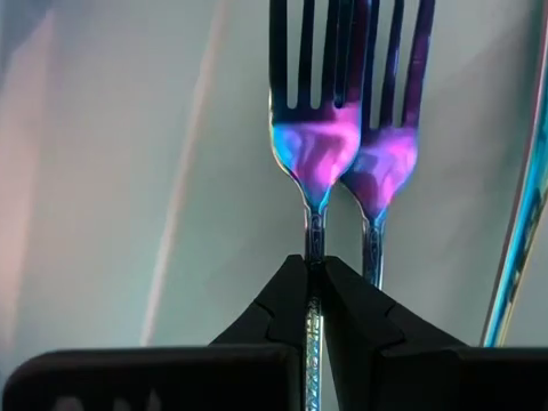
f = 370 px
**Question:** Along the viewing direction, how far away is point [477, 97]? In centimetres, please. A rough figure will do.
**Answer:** Around 10 cm

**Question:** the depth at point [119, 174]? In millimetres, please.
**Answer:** Around 118 mm

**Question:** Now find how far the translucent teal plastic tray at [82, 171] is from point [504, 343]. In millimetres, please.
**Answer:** Around 144 mm

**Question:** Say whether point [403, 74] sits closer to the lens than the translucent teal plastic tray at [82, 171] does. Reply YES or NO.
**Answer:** YES

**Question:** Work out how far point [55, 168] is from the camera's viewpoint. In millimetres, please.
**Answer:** Around 120 mm

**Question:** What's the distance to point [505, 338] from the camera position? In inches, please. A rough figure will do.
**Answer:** Around 4 in

